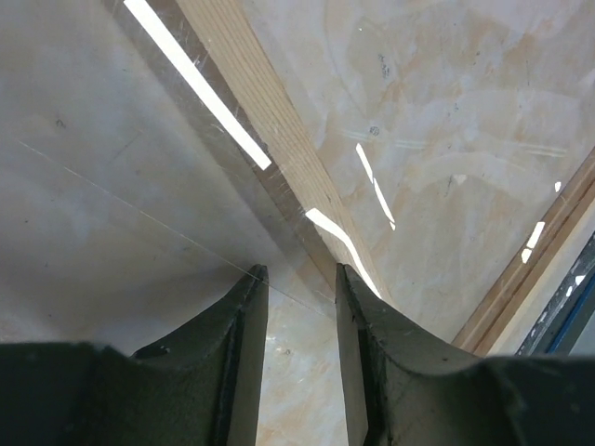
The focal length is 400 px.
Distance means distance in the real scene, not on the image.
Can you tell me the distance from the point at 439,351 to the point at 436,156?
0.15 metres

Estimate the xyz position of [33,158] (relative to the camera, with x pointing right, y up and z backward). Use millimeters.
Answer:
(-67, 16, -101)

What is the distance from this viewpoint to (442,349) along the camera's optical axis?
0.07 metres

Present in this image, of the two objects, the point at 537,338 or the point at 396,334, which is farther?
the point at 537,338

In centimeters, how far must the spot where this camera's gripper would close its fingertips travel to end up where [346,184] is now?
4.5

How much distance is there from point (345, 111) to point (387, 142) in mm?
30

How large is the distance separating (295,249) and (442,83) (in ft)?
0.35

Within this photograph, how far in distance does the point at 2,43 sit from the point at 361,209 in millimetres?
134

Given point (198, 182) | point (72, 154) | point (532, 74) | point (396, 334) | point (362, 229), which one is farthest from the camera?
point (532, 74)

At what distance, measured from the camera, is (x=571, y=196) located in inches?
12.32

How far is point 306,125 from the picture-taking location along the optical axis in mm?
148

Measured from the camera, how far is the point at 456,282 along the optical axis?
251 mm

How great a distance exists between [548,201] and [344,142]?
0.23 meters

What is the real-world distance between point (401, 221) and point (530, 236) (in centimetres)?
16.1

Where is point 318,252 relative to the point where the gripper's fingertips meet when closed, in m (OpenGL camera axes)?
(0.007, 0.008, -0.012)

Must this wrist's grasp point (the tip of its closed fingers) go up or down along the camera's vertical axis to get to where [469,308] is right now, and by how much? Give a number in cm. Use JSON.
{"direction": "down", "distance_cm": 3.9}

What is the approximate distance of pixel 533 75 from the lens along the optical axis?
23.6cm

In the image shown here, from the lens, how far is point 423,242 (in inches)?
8.51

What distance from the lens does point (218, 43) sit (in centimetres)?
10.0

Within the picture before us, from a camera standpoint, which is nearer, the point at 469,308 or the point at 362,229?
the point at 362,229

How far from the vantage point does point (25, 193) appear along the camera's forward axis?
0.10m

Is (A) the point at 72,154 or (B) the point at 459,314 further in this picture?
(B) the point at 459,314

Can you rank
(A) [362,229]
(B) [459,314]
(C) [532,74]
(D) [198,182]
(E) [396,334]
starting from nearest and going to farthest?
(E) [396,334] → (D) [198,182] → (A) [362,229] → (C) [532,74] → (B) [459,314]

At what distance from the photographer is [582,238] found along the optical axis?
379 mm

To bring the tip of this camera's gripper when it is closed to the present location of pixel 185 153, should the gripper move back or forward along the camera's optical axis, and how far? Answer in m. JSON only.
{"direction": "back", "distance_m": 0.025}

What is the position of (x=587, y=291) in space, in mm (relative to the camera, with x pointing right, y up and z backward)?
(310, -73, -422)

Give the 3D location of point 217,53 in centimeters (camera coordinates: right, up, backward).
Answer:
(-2.0, 4.3, -10.0)
